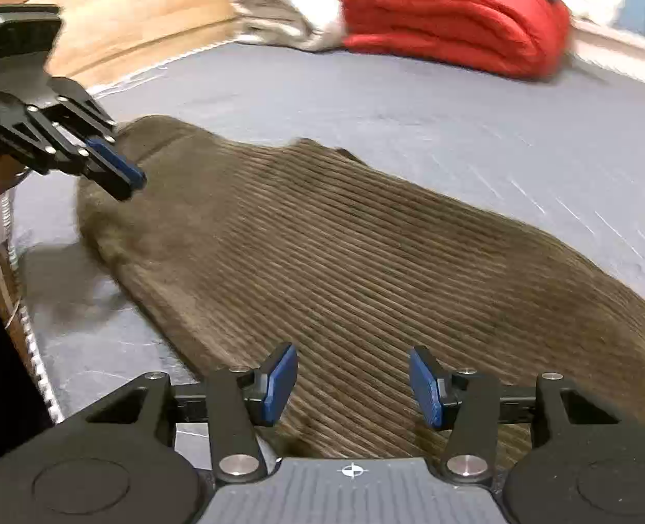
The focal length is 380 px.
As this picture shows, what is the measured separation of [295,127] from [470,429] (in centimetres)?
59.4

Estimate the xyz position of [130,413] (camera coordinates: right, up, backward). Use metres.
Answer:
(-0.048, -0.037, -0.083)

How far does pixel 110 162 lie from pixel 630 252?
500 millimetres

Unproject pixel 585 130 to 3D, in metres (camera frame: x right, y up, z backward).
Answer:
(0.450, 0.231, -0.529)

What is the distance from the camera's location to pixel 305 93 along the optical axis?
0.746 metres

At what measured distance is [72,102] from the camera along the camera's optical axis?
27.4 cm

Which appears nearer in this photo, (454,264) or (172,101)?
(454,264)

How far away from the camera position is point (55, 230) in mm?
444

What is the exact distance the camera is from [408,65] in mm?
871

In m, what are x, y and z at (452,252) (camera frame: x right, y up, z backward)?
(0.085, 0.006, -0.244)

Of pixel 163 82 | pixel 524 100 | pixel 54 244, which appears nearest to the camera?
pixel 54 244

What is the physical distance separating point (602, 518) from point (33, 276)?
51.8 cm

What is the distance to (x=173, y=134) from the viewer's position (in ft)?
1.456

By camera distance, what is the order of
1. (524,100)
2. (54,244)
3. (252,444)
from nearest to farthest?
1. (252,444)
2. (54,244)
3. (524,100)

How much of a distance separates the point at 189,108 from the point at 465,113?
0.575m

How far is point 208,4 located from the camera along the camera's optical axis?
1.191 meters

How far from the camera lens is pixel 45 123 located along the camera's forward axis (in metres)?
0.231

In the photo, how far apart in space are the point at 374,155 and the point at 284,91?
1.265ft

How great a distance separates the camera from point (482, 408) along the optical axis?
7.6cm

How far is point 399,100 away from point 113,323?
597 millimetres

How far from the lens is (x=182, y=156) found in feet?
1.356

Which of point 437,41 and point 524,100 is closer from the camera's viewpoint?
point 524,100

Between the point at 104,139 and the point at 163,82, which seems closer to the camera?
the point at 104,139
